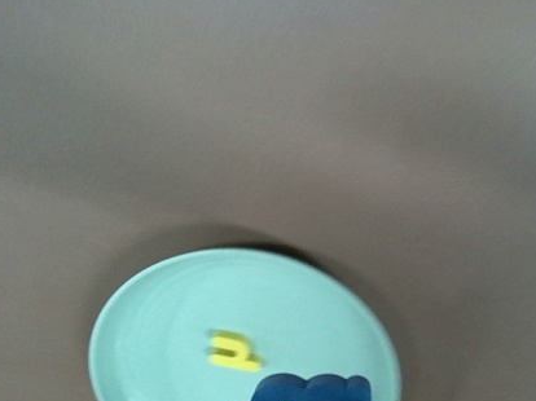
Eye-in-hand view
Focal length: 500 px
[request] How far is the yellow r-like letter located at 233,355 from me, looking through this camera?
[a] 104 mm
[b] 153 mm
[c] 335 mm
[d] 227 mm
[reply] [c] 335 mm
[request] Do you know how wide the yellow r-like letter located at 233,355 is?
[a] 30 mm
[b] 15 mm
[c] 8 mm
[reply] [a] 30 mm
